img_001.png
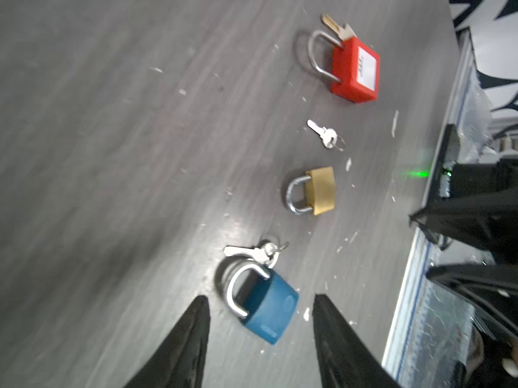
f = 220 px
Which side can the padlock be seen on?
right
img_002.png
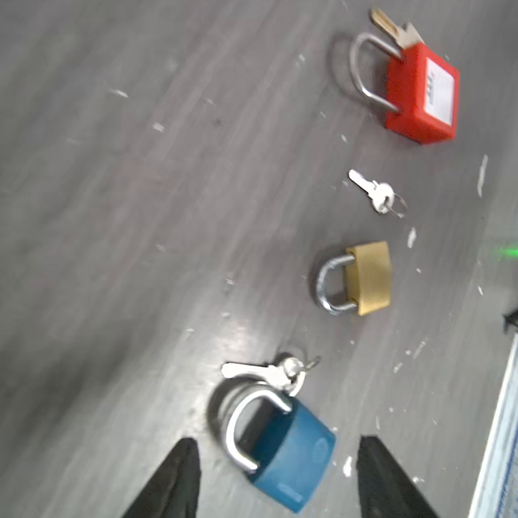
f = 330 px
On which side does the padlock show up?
right
